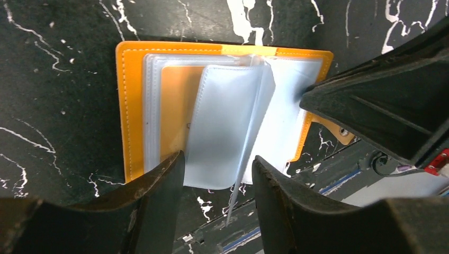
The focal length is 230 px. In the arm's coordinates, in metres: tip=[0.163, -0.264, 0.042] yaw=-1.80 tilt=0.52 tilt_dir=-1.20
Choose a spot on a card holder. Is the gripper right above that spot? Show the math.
Card holder: pixel (236, 90)
Going straight down, the gripper lands at: (210, 147)
Error right in the picture ≈ 0.017 m
Error up in the picture ≈ 0.040 m
Picture right, in the arm's axes = (cos(yaw), sin(yaw)) = (cos(-1.80), sin(-1.80)) = (-0.227, -0.974)
Picture up, in the arm's axes = (-sin(yaw), cos(yaw)) = (0.974, -0.227)
Move = error right × picture right + error up × picture up = 0.017 × (-0.227, -0.974) + 0.040 × (0.974, -0.227) = (0.035, -0.026) m
Goal = tip + move = (0.163, -0.264) + (0.035, -0.026) = (0.198, -0.290) m
Distance to move = √(0.035² + (-0.026)²) = 0.044 m
Lined up (within 0.02 m)? 0.044 ≥ 0.02, so no
